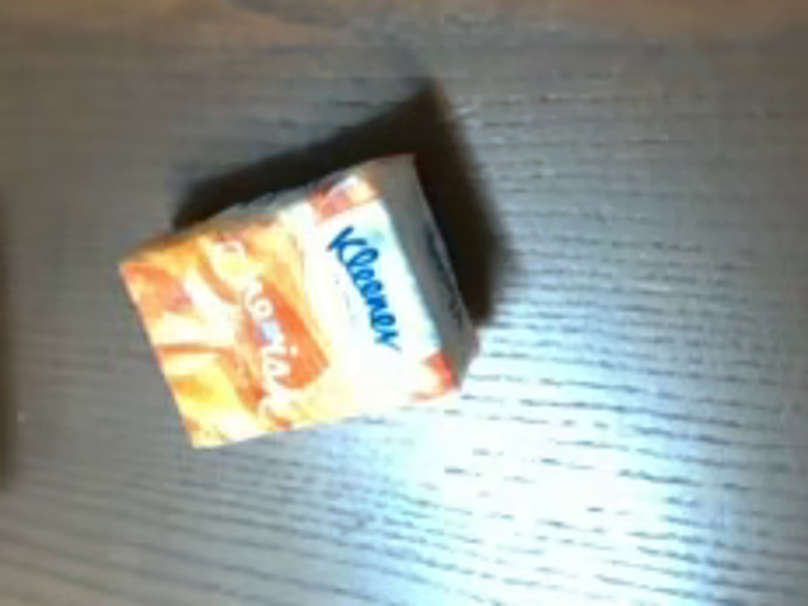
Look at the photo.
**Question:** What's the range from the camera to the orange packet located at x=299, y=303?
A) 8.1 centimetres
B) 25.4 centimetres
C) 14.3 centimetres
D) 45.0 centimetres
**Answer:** B)

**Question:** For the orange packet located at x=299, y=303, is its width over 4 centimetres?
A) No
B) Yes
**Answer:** B)

